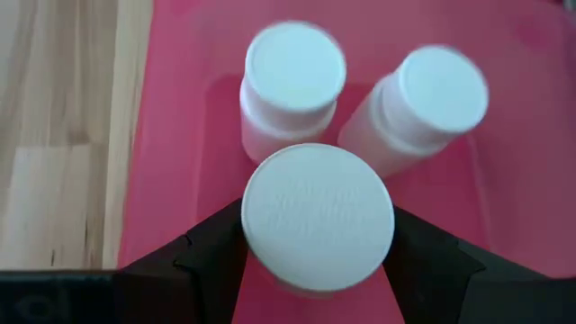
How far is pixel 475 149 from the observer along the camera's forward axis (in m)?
0.191

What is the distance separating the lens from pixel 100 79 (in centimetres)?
17.0

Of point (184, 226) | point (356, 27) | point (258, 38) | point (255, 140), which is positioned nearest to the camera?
point (258, 38)

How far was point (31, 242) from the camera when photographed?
0.142 metres

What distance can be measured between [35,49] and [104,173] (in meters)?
0.088

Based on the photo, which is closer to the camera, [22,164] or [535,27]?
[22,164]

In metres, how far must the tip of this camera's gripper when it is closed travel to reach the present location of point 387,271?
0.031

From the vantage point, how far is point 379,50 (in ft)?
0.659

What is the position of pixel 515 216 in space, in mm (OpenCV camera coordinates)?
(140, 32, 180)

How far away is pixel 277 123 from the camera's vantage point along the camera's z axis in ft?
0.358

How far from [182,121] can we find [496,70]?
22.0 cm

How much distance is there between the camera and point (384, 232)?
8.0cm

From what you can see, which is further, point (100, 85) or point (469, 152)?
point (469, 152)

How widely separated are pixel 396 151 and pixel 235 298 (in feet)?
0.287

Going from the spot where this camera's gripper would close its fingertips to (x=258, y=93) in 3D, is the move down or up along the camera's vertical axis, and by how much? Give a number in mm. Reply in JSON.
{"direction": "up", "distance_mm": 44}

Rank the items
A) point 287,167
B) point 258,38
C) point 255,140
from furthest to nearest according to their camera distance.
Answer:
point 255,140 → point 258,38 → point 287,167

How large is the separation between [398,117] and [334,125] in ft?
0.221

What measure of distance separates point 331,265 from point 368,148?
7.7cm

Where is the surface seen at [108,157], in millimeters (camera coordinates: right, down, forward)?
(-99, -4, 158)

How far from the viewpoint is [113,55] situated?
17.5 cm

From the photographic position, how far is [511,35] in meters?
0.219

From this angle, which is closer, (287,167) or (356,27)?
(287,167)

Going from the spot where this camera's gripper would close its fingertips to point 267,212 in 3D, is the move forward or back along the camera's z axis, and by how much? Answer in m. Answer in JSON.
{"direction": "back", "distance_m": 0.029}

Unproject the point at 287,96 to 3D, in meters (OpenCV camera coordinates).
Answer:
(-0.001, -0.023, 0.101)

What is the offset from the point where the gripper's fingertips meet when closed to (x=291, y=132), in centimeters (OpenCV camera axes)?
(-1.0, -3.1, 0.5)

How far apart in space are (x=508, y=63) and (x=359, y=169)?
0.665 ft

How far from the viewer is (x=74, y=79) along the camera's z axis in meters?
0.168
